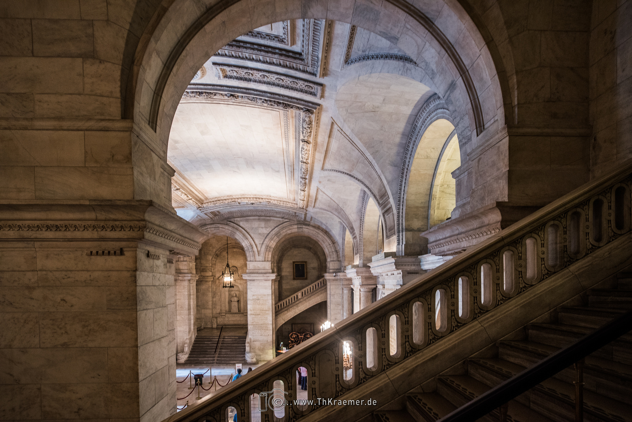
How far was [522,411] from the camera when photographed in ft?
7.45

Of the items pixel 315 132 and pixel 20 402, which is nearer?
pixel 20 402

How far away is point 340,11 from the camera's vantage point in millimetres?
4207

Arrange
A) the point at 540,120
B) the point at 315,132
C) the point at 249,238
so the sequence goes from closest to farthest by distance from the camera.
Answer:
the point at 540,120 → the point at 315,132 → the point at 249,238

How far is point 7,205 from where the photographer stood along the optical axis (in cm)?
298

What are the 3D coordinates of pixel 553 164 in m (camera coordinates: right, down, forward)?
(2.15, -0.42, 3.57)

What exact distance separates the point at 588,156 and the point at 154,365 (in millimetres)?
4278

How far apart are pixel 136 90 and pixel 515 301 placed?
3.41 m

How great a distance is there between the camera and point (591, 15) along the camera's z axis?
11.8 ft

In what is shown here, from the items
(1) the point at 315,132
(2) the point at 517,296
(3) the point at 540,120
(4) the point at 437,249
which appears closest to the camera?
(2) the point at 517,296

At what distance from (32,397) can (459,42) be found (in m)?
4.84

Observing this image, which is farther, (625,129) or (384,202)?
(384,202)

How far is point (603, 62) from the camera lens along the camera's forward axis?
3482 mm

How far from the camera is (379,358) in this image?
2.79 metres

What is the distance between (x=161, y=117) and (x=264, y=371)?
2593 mm

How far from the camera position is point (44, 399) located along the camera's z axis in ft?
10.0

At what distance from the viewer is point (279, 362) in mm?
2646

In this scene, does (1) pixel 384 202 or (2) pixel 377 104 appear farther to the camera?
(1) pixel 384 202

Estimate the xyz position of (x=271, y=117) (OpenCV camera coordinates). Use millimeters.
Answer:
(-942, -1961, 8312)

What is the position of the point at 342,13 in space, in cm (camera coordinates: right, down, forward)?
(28, -212, 424)

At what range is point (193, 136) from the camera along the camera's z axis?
368 inches

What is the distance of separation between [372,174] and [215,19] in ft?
18.1

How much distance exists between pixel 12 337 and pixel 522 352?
3743 mm
